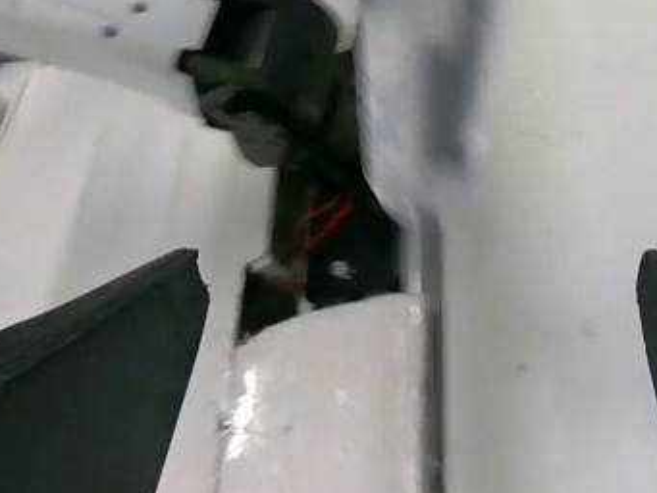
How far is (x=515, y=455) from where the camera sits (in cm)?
37.4

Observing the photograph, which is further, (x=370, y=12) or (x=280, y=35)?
(x=280, y=35)

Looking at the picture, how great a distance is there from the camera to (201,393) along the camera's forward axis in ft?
1.72

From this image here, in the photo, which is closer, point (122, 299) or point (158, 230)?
point (122, 299)

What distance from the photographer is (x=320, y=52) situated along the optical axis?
422mm

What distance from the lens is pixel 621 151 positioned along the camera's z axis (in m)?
0.40

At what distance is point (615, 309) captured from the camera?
368 millimetres

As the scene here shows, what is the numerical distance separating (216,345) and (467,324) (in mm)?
190

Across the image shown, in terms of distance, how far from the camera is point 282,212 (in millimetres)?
536

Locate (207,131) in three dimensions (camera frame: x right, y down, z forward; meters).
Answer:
(-0.098, -0.095, 0.640)

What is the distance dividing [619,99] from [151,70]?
25.8 centimetres

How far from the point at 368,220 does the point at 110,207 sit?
290mm

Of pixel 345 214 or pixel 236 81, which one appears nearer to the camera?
pixel 236 81

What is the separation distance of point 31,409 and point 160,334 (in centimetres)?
3.8

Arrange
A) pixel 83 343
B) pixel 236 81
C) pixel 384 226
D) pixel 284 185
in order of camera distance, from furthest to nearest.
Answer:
pixel 284 185
pixel 384 226
pixel 236 81
pixel 83 343

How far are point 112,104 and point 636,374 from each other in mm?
566

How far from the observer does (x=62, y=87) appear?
825 mm

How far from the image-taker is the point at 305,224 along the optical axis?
51.0 cm

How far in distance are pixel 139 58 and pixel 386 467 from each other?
0.818ft

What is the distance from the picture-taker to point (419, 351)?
42.4 centimetres

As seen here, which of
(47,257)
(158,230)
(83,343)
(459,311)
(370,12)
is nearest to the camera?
(83,343)

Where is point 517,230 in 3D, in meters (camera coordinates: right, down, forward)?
(0.107, -0.009, 0.422)

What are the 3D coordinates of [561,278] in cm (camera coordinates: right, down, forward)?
(12.4, 1.7, 39.3)
